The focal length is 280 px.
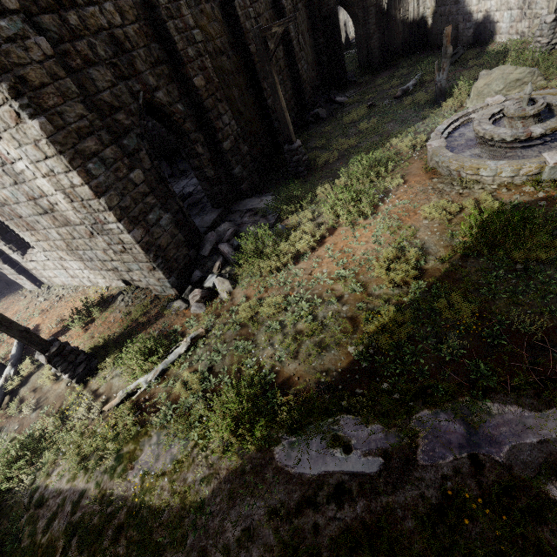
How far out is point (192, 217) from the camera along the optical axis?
36.9 ft

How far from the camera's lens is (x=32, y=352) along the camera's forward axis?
30.6 feet

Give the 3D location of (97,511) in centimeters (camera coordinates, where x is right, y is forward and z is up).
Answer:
(-315, 486, -407)

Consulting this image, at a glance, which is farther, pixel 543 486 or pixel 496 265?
pixel 496 265

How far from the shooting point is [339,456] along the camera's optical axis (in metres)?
4.05

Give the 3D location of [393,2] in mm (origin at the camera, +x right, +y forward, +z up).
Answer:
(7673, 18531, 18386)

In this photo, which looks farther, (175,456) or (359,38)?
(359,38)

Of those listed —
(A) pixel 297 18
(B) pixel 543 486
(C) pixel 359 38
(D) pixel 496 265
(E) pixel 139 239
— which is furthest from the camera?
(C) pixel 359 38

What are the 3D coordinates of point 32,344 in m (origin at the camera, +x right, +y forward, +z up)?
(-5.70, 6.46, -1.52)

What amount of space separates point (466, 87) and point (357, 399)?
43.3 feet

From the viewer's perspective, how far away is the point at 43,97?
5262 mm

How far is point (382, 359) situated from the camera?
190 inches

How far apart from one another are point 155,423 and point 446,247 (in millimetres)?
7097

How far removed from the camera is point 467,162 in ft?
22.4

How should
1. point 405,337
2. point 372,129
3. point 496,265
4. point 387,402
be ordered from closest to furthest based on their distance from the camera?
point 387,402 < point 405,337 < point 496,265 < point 372,129

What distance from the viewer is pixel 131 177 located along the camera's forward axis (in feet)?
22.4

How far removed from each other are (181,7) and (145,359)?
32.4 ft

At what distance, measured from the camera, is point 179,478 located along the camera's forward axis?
15.4ft

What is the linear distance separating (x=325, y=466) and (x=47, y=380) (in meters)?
8.01

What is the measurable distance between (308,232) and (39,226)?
8.58m

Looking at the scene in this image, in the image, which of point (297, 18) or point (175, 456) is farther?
point (297, 18)

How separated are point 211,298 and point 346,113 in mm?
13042

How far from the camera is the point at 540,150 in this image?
647 centimetres
